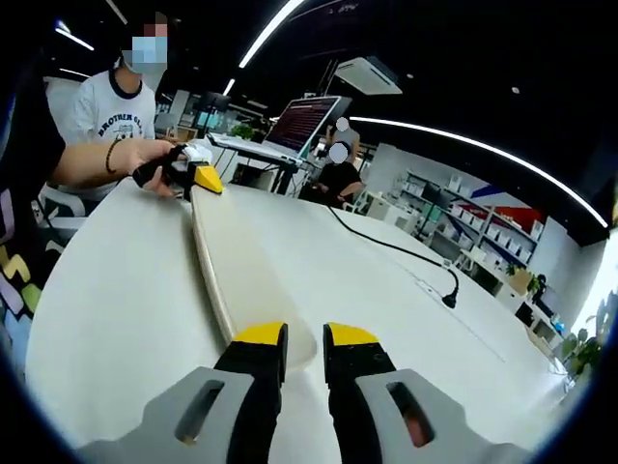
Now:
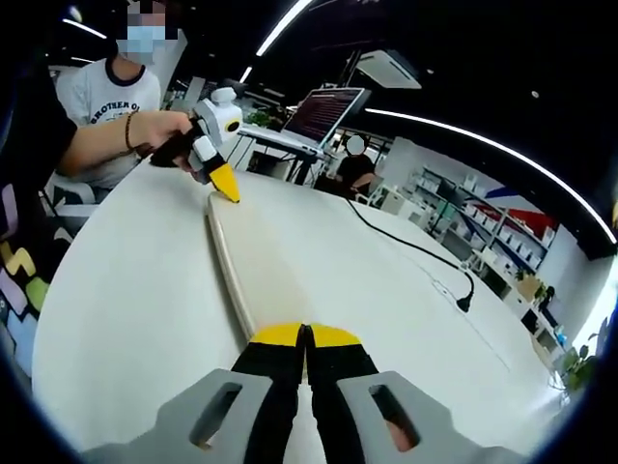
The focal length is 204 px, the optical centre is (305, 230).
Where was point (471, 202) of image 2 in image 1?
[457, 203]
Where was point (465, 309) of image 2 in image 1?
[452, 306]
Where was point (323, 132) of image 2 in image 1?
[301, 143]
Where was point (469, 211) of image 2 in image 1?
[455, 211]
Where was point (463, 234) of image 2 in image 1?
[450, 235]
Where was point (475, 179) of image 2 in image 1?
[460, 180]
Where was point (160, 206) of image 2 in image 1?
[145, 219]
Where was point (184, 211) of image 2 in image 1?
[168, 223]
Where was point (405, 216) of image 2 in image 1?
[391, 221]
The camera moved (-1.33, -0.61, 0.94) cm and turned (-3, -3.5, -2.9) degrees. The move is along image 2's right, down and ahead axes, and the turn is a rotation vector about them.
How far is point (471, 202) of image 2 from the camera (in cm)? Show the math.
In image 1: (457, 203)
Lens distortion: too large to triangulate
Depth by eye: about 356.4 cm
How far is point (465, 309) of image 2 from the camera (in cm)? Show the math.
In image 1: (452, 306)
Lens distortion: too large to triangulate
Depth by eye: about 29.6 cm
